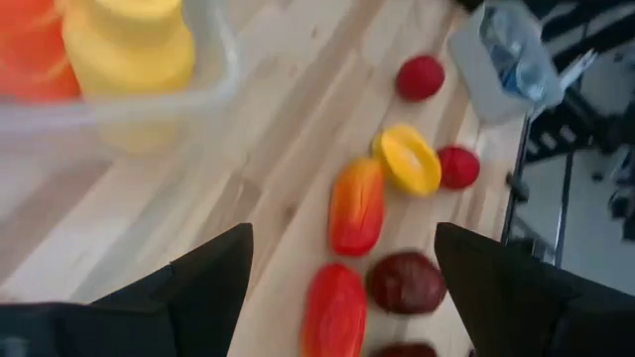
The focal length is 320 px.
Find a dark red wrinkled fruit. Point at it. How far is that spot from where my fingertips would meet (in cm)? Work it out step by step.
Where the fingertips would meet: at (349, 237), depth ≈ 11.0 cm
Dark red wrinkled fruit: at (404, 279), depth ≈ 33.6 cm
Ahead = object depth - fingertip depth = 33.6 - 11.0 = 22.6 cm
Right of the fingertips ≈ 7.9 cm
Down from the fingertips ≈ 8.3 cm
Distance = √(ahead² + right² + down²) = √(22.6² + 7.9² + 8.3²) = 25.3 cm
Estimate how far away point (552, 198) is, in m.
2.07
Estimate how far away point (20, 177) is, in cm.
26.1
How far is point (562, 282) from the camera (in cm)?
6.5
